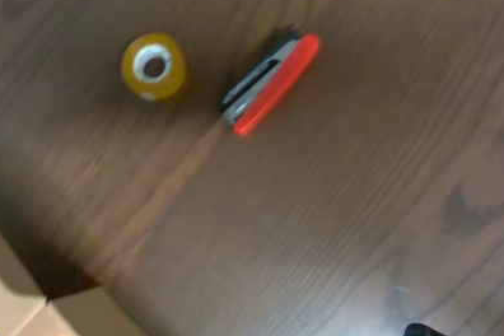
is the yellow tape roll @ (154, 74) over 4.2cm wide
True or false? true
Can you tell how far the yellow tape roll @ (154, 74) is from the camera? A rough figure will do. 39cm
